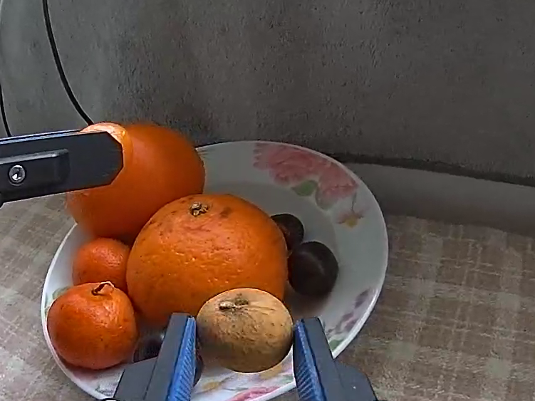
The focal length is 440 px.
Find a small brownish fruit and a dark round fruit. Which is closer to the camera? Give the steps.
Small brownish fruit: at (242, 325), depth ~ 11.4 cm
Dark round fruit: at (313, 267), depth ~ 19.2 cm
Depths: 11.4 < 19.2
Answer: small brownish fruit
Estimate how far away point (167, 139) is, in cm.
22.1
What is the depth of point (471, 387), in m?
0.16
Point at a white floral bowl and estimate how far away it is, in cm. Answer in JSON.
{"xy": [278, 177], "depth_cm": 25.6}
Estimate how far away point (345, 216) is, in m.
0.22
